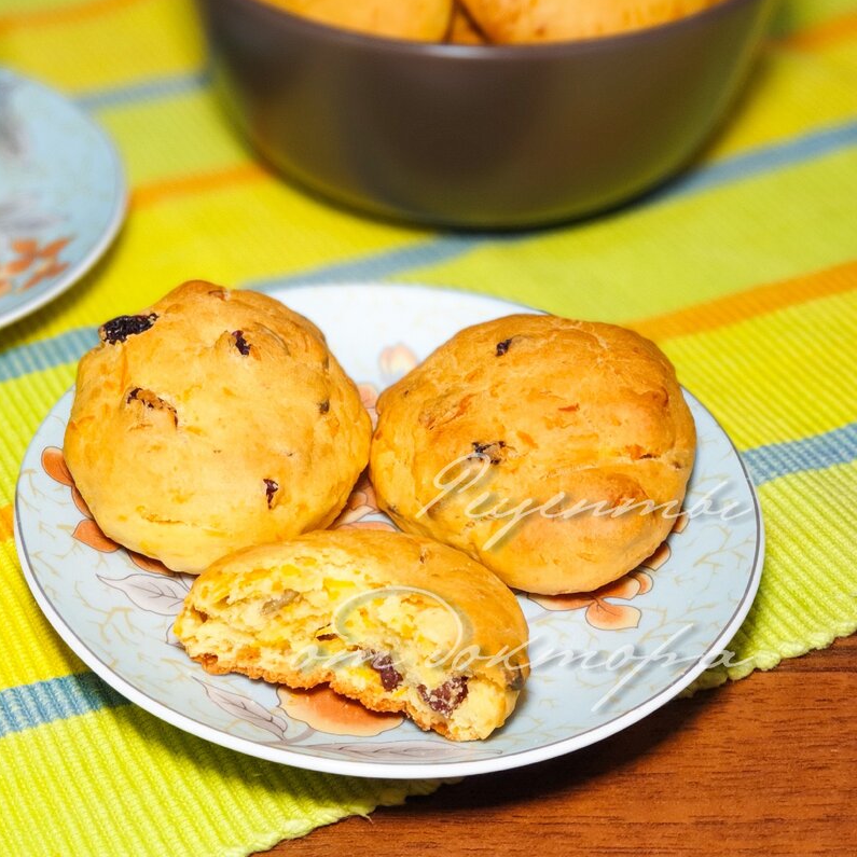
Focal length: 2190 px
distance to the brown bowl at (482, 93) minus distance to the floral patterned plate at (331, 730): 13.1cm
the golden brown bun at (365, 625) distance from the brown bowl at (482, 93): 18.0cm
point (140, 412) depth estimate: 46.0cm
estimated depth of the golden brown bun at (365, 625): 43.6cm
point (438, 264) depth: 60.9cm
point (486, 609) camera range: 43.4cm
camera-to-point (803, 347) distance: 56.7cm
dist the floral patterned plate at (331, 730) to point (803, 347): 20.1cm
